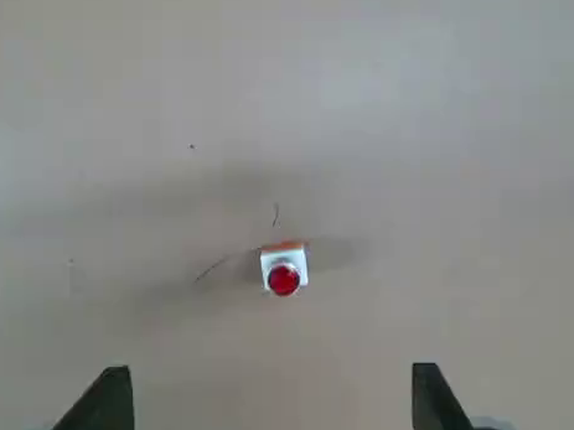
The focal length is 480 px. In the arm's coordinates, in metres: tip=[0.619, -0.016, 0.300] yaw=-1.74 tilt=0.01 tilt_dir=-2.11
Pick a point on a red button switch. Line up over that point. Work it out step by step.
Red button switch: pixel (283, 270)
Where the gripper would land: (292, 221)
Offset right in the picture ≈ -0.006 m
Offset up in the picture ≈ -0.026 m
Picture right, in the arm's axes = (cos(yaw), sin(yaw)) = (cos(-1.74), sin(-1.74)) = (-0.168, -0.986)
Picture up, in the arm's axes = (-sin(yaw), cos(yaw)) = (0.986, -0.168)
Move = offset right × picture right + offset up × picture up = -0.006 × (-0.168, -0.986) + (-0.026) × (0.986, -0.168) = (-0.025, 0.010) m
New position = tip + move = (0.619, -0.016) + (-0.025, 0.010) = (0.594, -0.006) m
Length of the move = √((-0.025)² + 0.010²) = 0.027 m
Lined up before moving (within 0.02 m)? 0.027 ≥ 0.02, so no
